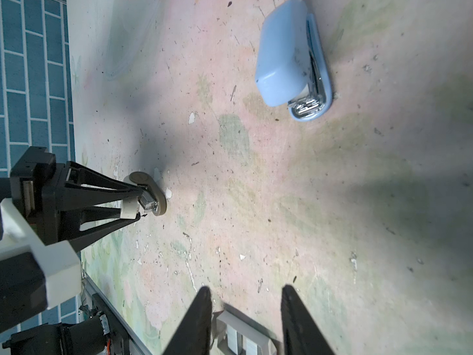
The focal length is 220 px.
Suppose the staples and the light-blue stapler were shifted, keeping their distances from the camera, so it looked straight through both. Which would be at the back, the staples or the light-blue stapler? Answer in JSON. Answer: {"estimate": "the staples"}
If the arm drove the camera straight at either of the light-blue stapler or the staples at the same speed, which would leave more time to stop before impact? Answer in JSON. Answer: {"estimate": "the staples"}
